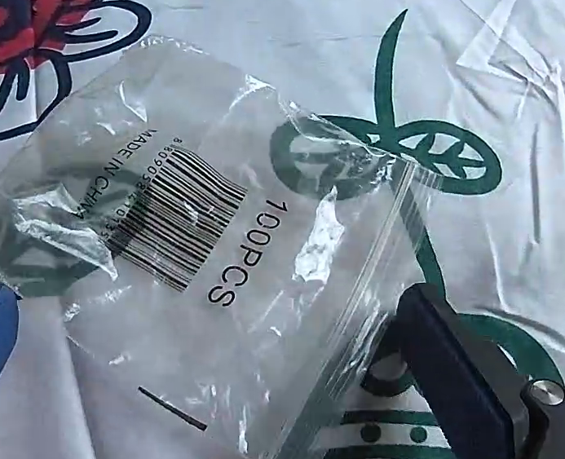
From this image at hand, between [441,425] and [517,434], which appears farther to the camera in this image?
[441,425]

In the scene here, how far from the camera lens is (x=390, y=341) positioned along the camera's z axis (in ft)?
0.392

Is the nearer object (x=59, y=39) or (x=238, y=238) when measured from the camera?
(x=238, y=238)

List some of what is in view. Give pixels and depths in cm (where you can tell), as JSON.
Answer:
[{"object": "flowered cloth", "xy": [489, 49], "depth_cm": 17.2}, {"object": "clear bag", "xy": [204, 236]}]

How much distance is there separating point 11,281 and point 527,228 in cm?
14.5

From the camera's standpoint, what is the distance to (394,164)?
0.145 meters

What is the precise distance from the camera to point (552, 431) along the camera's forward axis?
0.230 feet

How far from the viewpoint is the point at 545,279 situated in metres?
0.128

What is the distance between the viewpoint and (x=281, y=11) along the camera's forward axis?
17.9cm

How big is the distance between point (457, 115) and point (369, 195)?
0.046 metres

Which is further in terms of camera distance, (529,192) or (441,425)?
(529,192)

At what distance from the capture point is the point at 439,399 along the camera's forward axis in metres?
0.098

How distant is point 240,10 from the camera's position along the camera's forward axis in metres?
0.179

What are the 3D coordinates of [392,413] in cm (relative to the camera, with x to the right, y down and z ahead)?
(2.7, 4.4, 11.2)

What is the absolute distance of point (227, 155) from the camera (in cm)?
14.4

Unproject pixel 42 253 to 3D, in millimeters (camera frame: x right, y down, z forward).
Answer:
(-64, 8, 125)

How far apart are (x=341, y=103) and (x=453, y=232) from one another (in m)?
0.055

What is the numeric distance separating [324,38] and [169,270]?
102 millimetres
